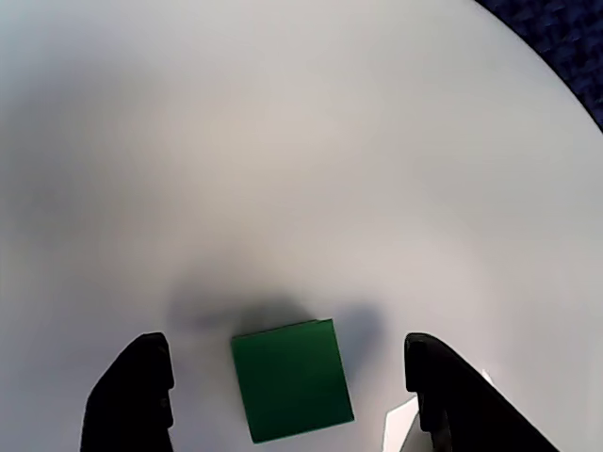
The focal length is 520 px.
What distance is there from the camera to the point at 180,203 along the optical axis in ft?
0.433

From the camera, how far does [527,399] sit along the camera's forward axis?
140mm

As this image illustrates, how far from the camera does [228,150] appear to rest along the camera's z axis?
13.6cm

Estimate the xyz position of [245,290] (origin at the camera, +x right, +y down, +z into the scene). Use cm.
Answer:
(-2.4, 1.8, 13.2)

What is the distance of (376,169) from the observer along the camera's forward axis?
5.62 inches

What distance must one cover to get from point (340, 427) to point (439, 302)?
4.5 centimetres

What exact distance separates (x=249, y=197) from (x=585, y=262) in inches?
4.09

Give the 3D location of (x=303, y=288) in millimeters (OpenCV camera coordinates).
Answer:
(-9, 17, 136)

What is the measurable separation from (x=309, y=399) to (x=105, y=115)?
9.3cm

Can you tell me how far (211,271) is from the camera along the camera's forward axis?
131 mm

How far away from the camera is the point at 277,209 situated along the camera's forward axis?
13.8 centimetres

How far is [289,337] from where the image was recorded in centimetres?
11.6

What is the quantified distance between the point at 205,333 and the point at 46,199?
0.194 ft

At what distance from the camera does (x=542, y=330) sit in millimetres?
145

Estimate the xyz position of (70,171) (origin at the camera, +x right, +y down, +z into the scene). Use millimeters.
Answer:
(-75, -14, 126)

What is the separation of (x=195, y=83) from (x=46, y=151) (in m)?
0.048

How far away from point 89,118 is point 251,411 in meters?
0.090

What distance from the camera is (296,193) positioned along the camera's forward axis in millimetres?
139
